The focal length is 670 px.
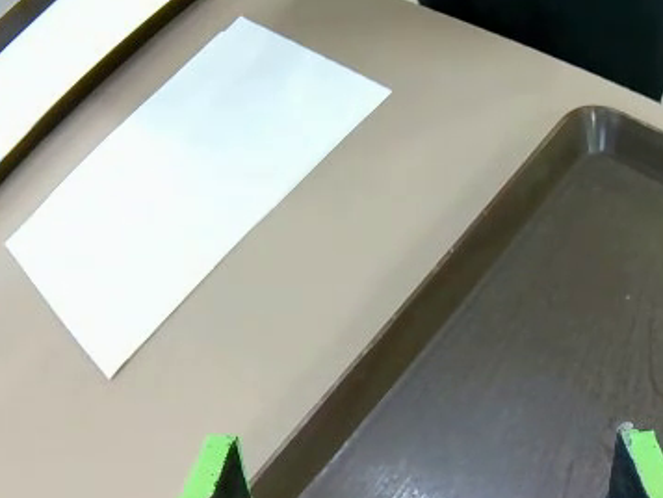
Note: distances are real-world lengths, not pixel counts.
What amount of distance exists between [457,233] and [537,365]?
0.11 m

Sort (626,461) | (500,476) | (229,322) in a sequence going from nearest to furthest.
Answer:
(626,461), (500,476), (229,322)

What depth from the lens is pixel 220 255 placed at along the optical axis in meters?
0.50

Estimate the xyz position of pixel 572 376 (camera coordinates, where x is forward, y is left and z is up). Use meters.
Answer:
(0.369, -0.140, -0.075)

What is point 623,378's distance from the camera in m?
0.36

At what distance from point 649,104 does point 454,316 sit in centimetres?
22.3

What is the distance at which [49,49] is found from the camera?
2.435 feet

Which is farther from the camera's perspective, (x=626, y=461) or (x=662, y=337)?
(x=662, y=337)

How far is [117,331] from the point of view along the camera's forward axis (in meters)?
0.49

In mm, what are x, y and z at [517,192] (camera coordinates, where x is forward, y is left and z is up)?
(426, -121, 37)

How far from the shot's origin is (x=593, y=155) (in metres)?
0.44

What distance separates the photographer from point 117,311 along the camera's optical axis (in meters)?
0.50

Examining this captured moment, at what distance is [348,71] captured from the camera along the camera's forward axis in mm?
567

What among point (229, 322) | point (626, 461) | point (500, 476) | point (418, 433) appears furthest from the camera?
point (229, 322)

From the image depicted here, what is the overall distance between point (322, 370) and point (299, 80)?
10.69 inches

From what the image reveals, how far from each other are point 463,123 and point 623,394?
240 millimetres

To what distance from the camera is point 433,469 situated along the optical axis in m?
0.37

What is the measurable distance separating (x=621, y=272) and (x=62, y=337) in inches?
16.51

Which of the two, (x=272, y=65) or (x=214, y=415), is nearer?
(x=214, y=415)

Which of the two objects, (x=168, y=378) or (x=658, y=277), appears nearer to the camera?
(x=658, y=277)

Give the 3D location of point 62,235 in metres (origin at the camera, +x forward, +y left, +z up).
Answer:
(0.570, 0.242, 0.012)

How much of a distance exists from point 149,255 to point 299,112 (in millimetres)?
171

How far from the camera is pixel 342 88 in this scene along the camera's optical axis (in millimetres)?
558
